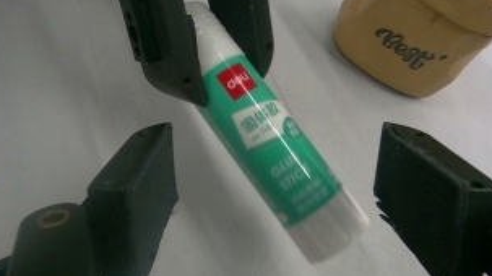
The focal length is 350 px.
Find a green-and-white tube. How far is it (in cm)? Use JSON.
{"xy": [320, 215], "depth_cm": 10.6}
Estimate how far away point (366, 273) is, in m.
0.16
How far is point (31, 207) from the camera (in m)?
0.14
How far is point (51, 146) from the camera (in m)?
0.15
